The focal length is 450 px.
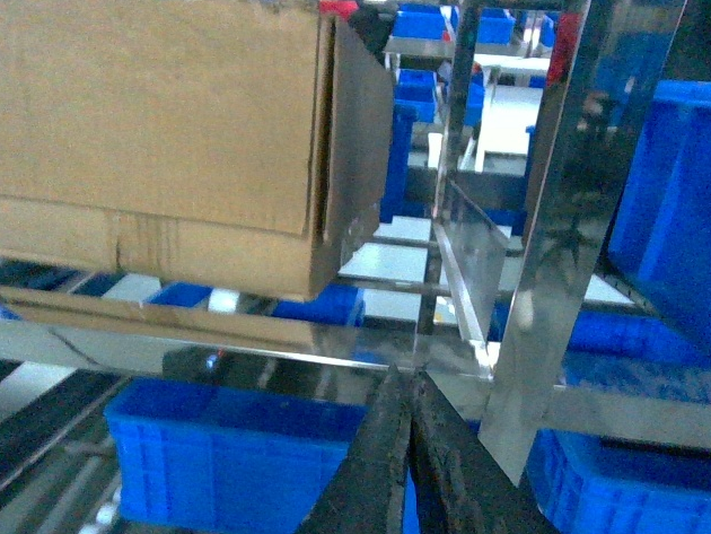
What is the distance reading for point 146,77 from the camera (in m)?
0.31

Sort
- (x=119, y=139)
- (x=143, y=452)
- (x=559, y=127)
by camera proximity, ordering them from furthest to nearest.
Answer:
(x=143, y=452) > (x=119, y=139) > (x=559, y=127)

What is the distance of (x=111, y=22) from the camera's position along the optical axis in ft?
0.98

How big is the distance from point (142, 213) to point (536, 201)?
0.904 ft

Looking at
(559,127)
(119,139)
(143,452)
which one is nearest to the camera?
(559,127)

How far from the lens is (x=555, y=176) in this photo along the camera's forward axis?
23.6 centimetres

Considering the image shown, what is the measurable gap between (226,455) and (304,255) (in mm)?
364

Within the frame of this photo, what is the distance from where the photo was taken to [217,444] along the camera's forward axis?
1.867 ft

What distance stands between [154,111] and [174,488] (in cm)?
49.4

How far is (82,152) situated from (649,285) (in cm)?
48.0

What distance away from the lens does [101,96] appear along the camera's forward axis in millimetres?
316

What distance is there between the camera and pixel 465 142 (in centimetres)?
88.1

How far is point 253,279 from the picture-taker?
0.34 metres

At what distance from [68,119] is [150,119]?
0.06m

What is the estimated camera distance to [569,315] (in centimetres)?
26.3

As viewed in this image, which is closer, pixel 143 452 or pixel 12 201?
pixel 12 201

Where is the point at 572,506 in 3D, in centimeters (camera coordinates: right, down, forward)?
(26.7, 29.5, 54.5)

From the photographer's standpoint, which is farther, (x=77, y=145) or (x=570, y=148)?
(x=77, y=145)

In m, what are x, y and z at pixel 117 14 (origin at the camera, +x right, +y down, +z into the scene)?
(-0.154, -0.164, 0.298)

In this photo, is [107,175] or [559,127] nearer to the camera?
[559,127]

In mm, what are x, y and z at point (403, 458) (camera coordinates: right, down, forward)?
(8, 31, 73)

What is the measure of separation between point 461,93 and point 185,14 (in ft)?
2.17

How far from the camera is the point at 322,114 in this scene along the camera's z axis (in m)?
0.30
